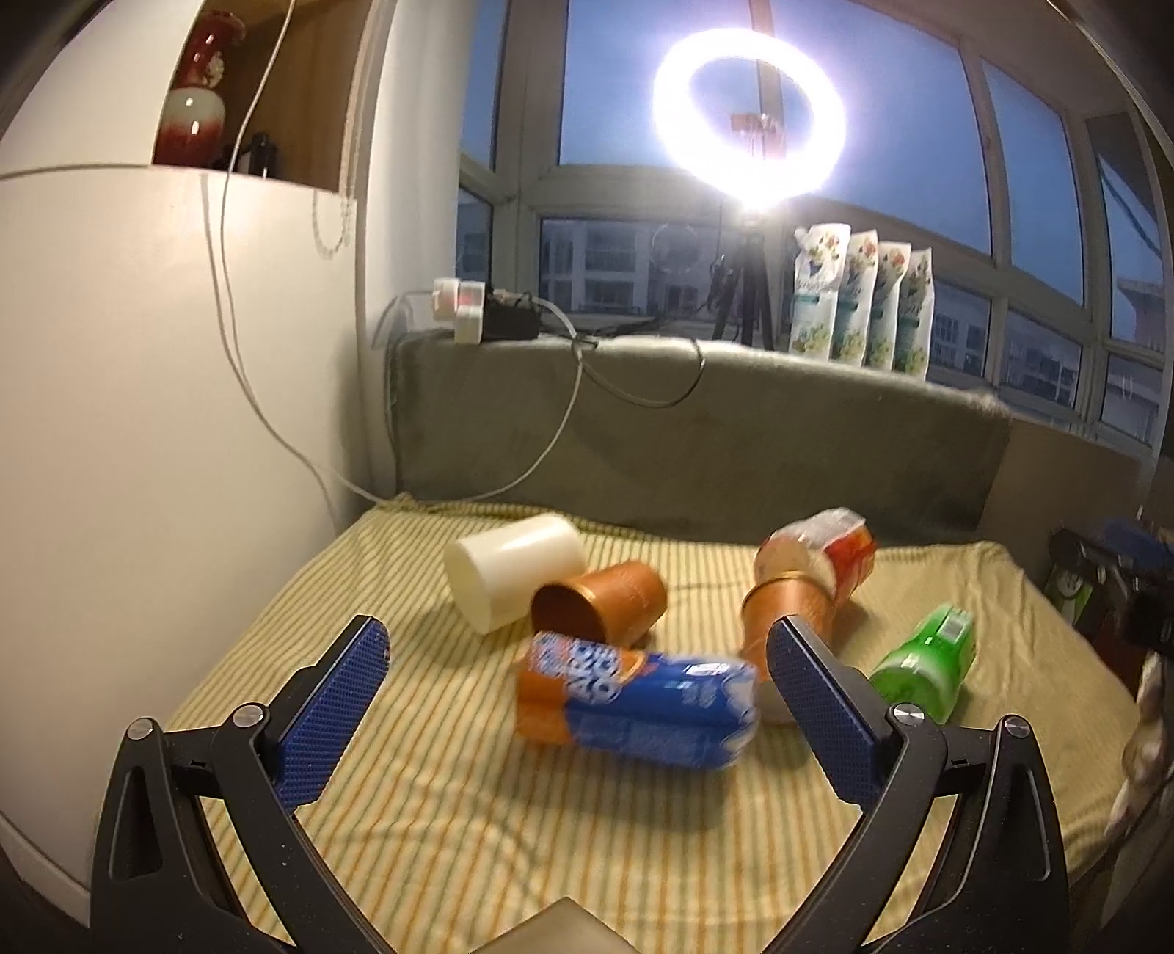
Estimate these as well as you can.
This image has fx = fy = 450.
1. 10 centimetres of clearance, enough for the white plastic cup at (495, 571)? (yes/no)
Yes
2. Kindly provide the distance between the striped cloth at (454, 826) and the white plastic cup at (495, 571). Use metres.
0.170 metres
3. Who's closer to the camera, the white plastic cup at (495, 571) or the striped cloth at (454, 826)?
The striped cloth
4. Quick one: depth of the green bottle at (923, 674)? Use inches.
7.4 inches
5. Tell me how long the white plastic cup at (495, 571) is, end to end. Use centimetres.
10.6 centimetres
